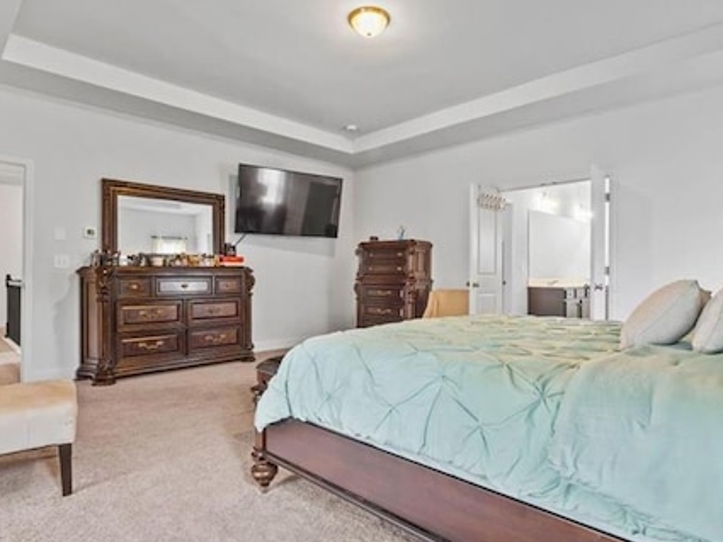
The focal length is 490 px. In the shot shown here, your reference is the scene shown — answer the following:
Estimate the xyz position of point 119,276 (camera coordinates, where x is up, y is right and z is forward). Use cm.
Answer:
(-5, -217, 447)

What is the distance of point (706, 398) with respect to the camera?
1.14 meters

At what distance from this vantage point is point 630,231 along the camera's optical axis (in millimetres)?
4301

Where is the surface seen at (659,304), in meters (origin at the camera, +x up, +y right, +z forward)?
(-0.13, 1.17, 1.88)

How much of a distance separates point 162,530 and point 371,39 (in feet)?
10.9

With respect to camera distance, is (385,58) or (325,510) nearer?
(325,510)

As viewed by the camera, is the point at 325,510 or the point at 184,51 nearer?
the point at 325,510

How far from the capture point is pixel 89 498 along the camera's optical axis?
218 centimetres

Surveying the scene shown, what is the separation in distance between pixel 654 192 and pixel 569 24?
1719mm

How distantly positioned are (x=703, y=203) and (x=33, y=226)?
5.74m

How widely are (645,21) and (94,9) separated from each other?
3702mm

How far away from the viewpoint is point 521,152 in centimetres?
512

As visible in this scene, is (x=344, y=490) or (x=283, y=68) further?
(x=283, y=68)

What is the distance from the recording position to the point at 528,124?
4.94m

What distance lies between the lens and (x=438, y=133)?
5.29 metres

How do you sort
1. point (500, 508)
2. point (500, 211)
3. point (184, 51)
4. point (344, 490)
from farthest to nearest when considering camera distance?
point (500, 211), point (184, 51), point (344, 490), point (500, 508)

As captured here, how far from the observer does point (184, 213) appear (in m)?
5.42

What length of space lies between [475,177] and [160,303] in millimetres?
3608

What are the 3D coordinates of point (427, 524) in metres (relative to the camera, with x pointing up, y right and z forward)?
(-0.86, 0.23, 1.64)

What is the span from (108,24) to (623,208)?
4.39 metres

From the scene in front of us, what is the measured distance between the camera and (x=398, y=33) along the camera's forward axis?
3.51 m

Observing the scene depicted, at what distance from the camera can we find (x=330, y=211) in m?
6.45

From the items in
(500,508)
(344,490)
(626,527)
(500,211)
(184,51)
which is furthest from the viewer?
(500,211)
